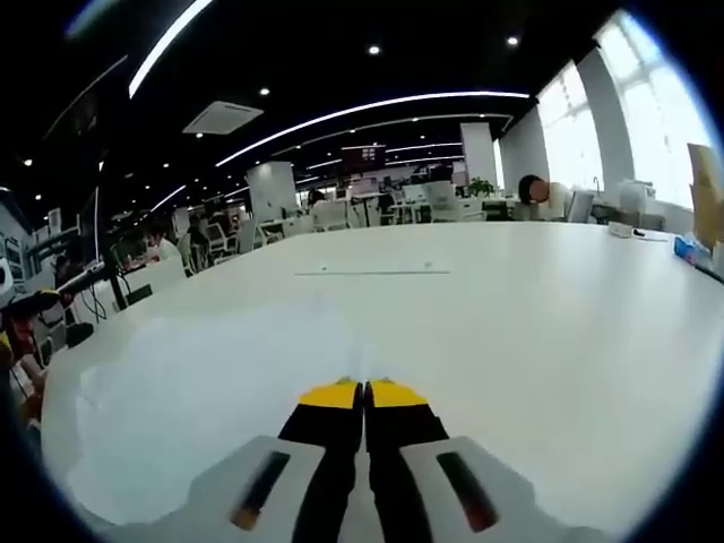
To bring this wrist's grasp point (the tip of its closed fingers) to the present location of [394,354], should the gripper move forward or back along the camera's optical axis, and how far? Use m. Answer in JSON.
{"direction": "forward", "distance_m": 0.067}

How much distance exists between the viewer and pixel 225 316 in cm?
31.4

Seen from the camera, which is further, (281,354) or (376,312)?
(376,312)

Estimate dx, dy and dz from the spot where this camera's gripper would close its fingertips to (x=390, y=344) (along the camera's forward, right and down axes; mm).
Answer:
(82, 14, 8)

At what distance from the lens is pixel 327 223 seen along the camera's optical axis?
365.9 centimetres

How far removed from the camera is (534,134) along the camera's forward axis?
310.9 centimetres

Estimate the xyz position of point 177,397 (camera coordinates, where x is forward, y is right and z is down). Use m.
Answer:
(0.145, -0.169, 0.112)

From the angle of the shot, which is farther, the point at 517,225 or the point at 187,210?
the point at 187,210

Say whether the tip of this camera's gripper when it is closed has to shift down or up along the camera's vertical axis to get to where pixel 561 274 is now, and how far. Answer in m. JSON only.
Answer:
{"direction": "up", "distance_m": 0.057}

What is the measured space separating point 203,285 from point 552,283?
719 millimetres

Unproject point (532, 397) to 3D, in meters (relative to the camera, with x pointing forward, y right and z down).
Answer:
(0.113, 0.113, 0.082)

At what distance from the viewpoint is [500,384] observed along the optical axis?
13.5 cm

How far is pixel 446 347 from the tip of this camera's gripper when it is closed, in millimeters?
87

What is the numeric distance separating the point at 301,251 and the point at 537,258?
2.042 ft

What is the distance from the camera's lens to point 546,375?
0.13m

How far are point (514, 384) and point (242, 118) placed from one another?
3885 mm

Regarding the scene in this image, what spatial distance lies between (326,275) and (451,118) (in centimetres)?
563.6

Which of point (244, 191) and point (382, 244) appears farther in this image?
point (244, 191)

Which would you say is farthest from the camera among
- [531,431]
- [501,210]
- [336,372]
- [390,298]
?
[501,210]

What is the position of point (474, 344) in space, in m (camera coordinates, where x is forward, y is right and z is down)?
(0.186, 0.098, 0.061)

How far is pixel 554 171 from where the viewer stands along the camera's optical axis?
2.76 m

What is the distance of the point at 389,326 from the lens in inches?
9.45

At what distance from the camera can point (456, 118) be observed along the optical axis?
13.881 ft

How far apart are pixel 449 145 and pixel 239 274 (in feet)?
19.50

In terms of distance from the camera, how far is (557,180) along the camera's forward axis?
2.77 metres

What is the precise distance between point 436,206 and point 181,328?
2.46m

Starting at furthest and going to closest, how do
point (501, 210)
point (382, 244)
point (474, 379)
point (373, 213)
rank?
point (373, 213) → point (501, 210) → point (382, 244) → point (474, 379)
